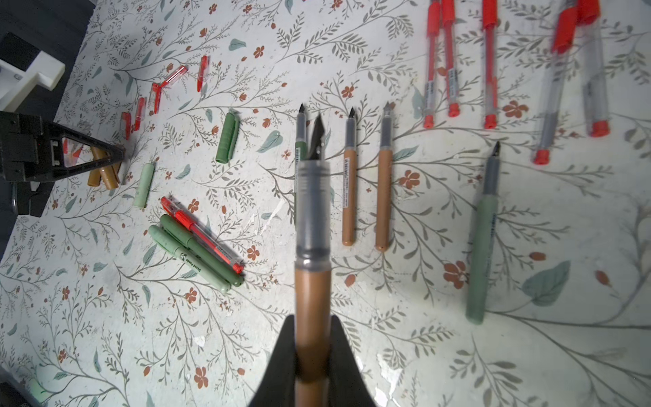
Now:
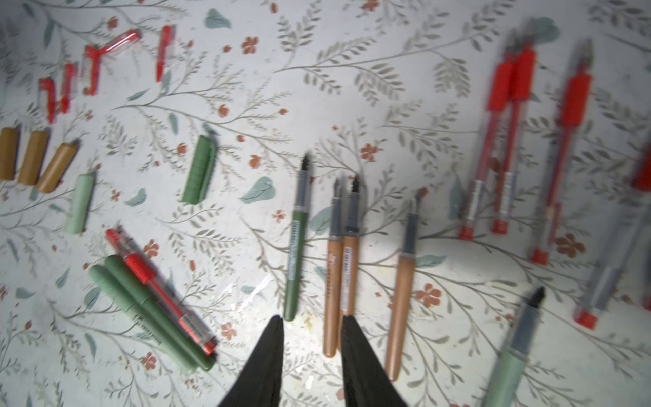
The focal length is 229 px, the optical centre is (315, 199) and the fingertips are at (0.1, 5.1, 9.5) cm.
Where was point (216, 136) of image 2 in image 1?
[238, 114]
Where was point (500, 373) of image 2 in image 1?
[480, 221]
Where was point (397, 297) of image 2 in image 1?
[380, 182]
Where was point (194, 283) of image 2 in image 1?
[225, 222]
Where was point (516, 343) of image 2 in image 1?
[486, 190]
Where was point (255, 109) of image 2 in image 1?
[265, 89]
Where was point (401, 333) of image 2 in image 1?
[388, 212]
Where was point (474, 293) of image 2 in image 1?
[446, 166]
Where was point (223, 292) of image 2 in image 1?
[248, 222]
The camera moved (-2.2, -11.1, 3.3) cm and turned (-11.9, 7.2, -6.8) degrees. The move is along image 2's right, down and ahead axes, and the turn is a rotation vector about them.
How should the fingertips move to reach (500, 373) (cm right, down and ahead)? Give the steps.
Same point in image 1: (480, 221)
Lens distortion: small
With the camera's turn undone = (480, 221) rotated by (11.9, -7.2, 6.8) degrees = (438, 190)
Disparity in y = 190 − 373 = -183 px
Pixels from centre = 190 − 199 = -9 px
Depth = (focal length × move down − pixels from centre × move ahead) / disparity = (229 × (-11.1) − (-9) × 3.3) / (-183) = (-2541.9 − (-29.7)) / (-183) = -2512.2 / (-183) = 13.7 cm
Right of the camera ≈ 11.2 cm
Down from the camera ≈ 9.8 cm
Offset = (right, down, depth) − fingertips = (11.2, 9.8, 13.7) − (0.1, 5.1, 9.5) = (11.1, 4.7, 4.2) cm
Between the fingers? no
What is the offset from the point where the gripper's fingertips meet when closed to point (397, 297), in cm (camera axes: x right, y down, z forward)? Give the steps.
Same point in image 1: (380, 182)
Lens distortion: small
With the camera's turn undone = (380, 182) rotated by (11.9, -7.2, 6.8) degrees = (356, 140)
Disparity in y = 140 − 297 = -157 px
Pixels from centre = 140 − 199 = -59 px
Depth = (focal length × move down − pixels from centre × move ahead) / disparity = (229 × (-11.1) − (-59) × 3.3) / (-157) = (-2541.9 − (-194.7)) / (-157) = -2347.2 / (-157) = 15.0 cm
Right of the camera ≈ 5.4 cm
Down from the camera ≈ 5.9 cm
Offset = (right, down, depth) − fingertips = (5.4, 5.9, 15.0) − (0.1, 5.1, 9.5) = (5.3, 0.8, 5.5) cm
Between the fingers? no
